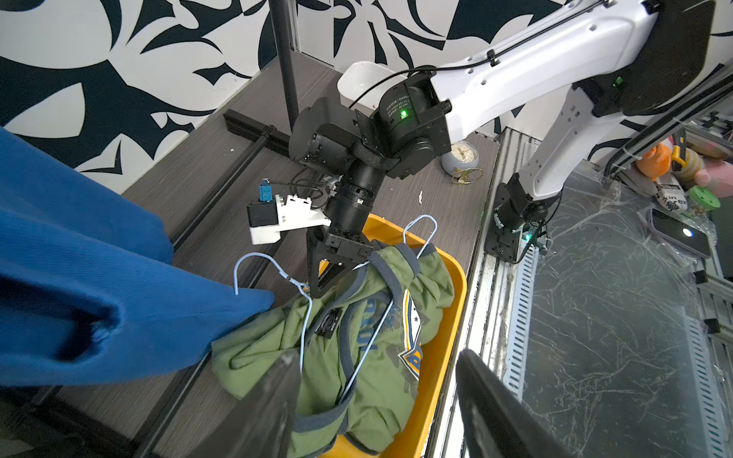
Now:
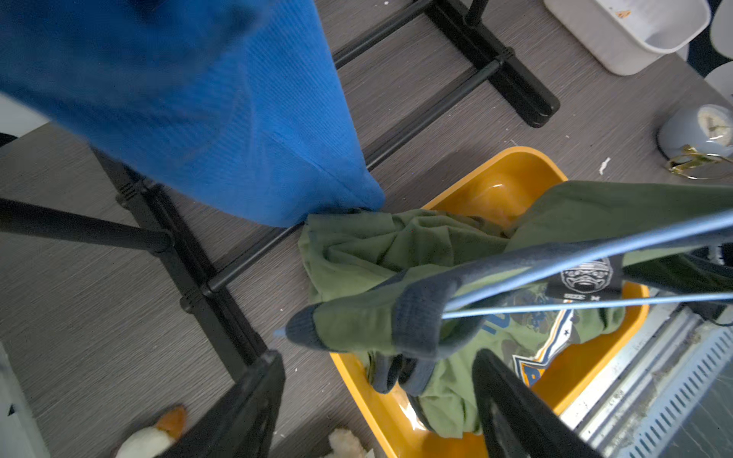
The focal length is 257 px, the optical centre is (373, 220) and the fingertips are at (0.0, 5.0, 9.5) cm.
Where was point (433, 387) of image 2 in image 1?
[352, 415]
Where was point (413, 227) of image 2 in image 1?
[295, 310]
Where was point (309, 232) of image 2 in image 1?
[214, 357]
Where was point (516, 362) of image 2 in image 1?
[402, 358]
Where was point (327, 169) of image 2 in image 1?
[203, 310]
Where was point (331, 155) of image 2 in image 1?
[200, 302]
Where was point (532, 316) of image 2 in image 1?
[386, 322]
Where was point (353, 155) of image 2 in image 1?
[216, 293]
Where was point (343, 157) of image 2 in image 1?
[209, 298]
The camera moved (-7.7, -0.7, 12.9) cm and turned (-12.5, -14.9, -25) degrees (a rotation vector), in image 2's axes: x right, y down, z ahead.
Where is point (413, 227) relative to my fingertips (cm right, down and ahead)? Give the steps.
Match in image 1: (295, 310)
Lens distortion: small
Corrected for the turn = (295, 310) rotated by (12.5, 14.9, 25) degrees = (348, 226)
Shift in x = 348 - 413 = -65 px
Pixels from centre = 348 - 373 = -25 px
Depth = (focal length * move right - pixels from centre * move ahead) / shift = (257 * (-7.7) - (-25) * 12.9) / (-65) = (-1978.9 - (-322.5)) / (-65) = -1656.4 / (-65) = 25.5 cm
Right of the camera = (x - centre x) * depth / focal length = (413 - 373) * 25.5 / 257 = 4.0 cm
Down from the camera = (y - centre y) * depth / focal length = (227 - 220) * 25.5 / 257 = 0.7 cm
Offset = (right, down, depth) - fingertips = (4.0, 0.7, 25.5) - (0.0, 5.0, 9.5) = (4.0, -4.3, 16.0) cm
Between the fingers? no
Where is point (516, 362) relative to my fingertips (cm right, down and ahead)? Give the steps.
Match in image 1: (402, 358)
Lens distortion: small
Corrected for the turn = (402, 358) rotated by (12.5, 14.9, 25) degrees = (418, 310)
Shift in x = 418 - 516 = -98 px
Pixels from centre = 418 - 373 = 45 px
Depth = (focal length * move right - pixels from centre * move ahead) / shift = (257 * (-7.7) - 45 * 12.9) / (-98) = (-1978.9 - 580.5) / (-98) = -2559.4 / (-98) = 26.1 cm
Right of the camera ~ 14.6 cm
Down from the camera ~ 13.6 cm
Offset = (right, down, depth) - fingertips = (14.6, 13.6, 26.1) - (0.0, 5.0, 9.5) = (14.6, 8.6, 16.6) cm
Between the fingers? no
